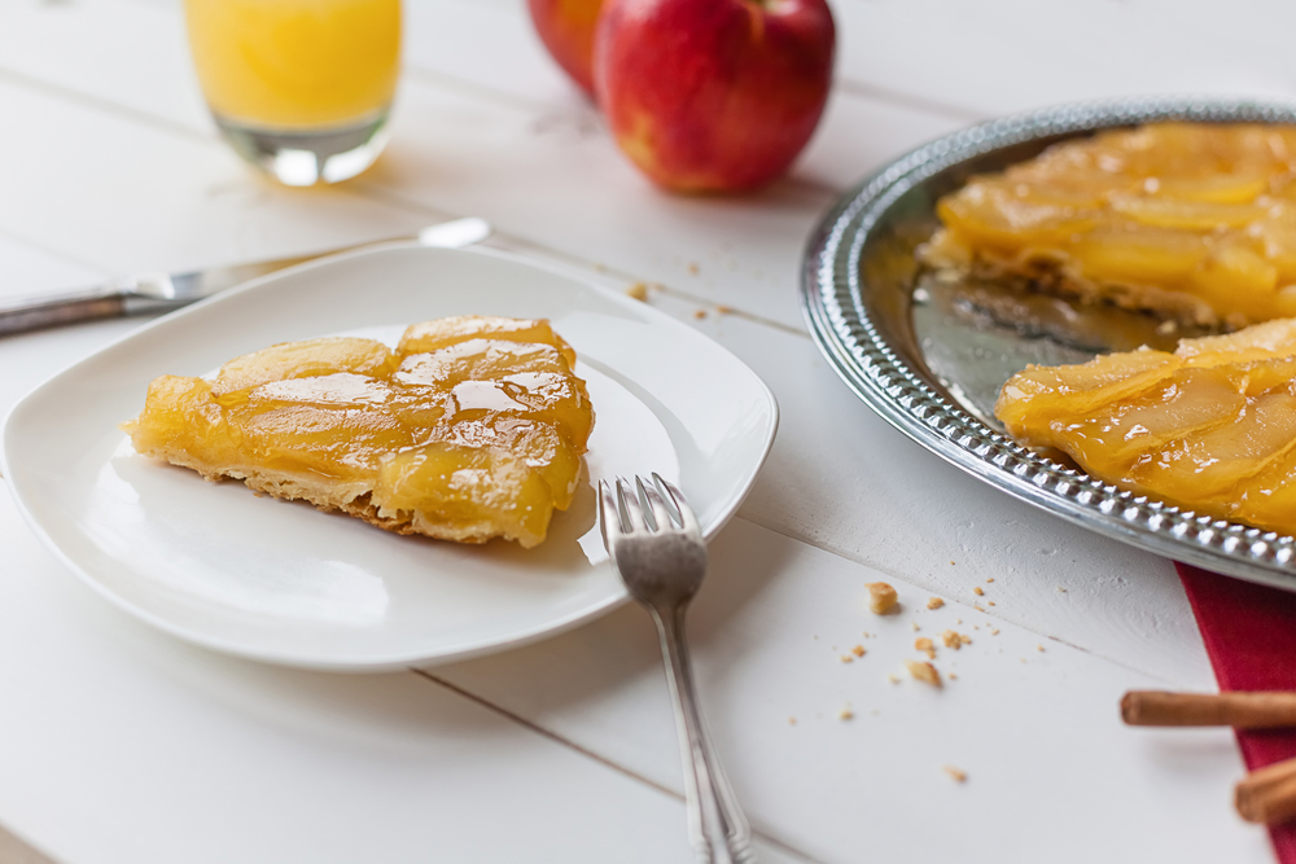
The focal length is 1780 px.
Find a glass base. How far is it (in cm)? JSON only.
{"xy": [309, 149], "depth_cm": 65.1}
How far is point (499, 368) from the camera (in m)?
0.48
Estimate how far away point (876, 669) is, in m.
0.43
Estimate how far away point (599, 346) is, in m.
0.53
